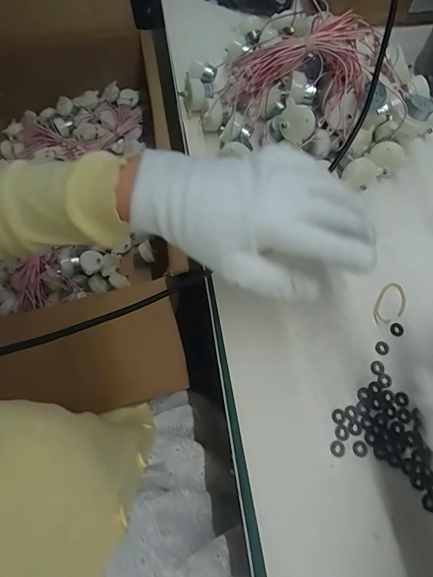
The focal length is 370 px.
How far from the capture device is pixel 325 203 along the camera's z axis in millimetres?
247

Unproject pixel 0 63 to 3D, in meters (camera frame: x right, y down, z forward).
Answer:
(-0.325, -0.347, 0.538)

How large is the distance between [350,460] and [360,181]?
0.236m

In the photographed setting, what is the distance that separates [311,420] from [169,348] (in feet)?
0.763

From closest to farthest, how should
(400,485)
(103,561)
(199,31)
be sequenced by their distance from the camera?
1. (103,561)
2. (400,485)
3. (199,31)

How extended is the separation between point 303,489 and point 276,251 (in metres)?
0.174

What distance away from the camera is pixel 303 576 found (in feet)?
0.910

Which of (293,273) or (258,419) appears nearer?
(293,273)

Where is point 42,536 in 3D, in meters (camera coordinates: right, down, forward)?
(-0.083, 0.115, 0.203)

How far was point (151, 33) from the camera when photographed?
0.548 metres

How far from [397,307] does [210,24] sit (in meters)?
0.424

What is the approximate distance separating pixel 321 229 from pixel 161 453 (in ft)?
0.803

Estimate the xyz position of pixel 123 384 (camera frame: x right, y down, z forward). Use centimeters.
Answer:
(-11.0, 10.8, 48.1)

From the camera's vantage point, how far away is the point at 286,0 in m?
0.411

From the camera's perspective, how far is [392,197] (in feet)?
1.129

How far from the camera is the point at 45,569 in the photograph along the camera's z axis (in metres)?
0.197

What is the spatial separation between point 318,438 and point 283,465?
0.106 ft

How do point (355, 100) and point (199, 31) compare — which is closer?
point (355, 100)

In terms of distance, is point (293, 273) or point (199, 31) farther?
point (199, 31)

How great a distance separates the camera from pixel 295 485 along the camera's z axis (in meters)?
0.289

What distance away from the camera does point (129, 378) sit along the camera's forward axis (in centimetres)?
48.2

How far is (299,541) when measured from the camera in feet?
0.922

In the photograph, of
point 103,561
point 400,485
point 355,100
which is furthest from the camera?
point 355,100
